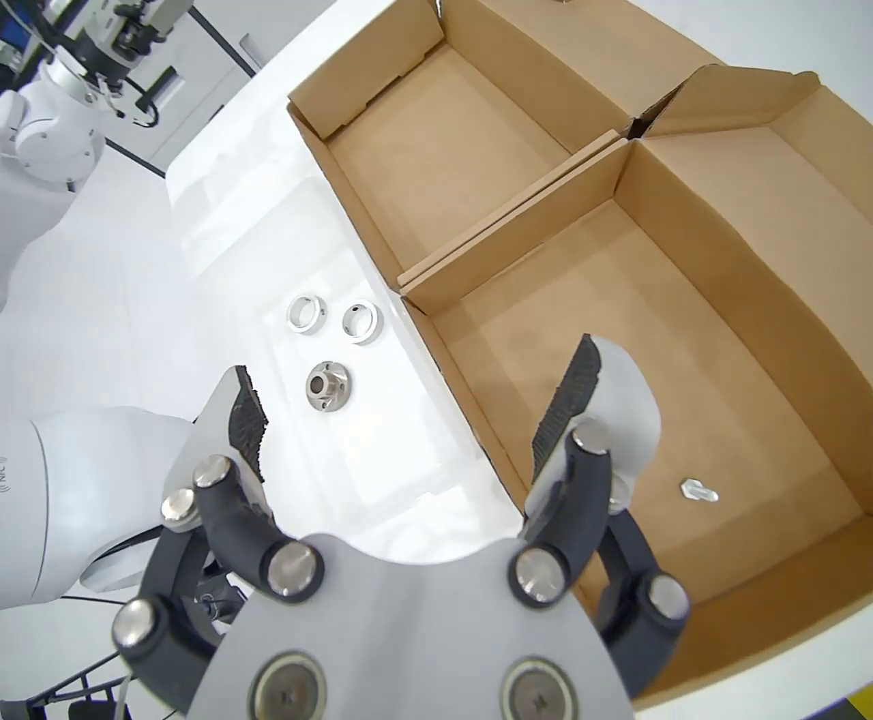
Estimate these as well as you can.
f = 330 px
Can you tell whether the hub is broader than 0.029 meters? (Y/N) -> Y
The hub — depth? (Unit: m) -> 0.340 meters
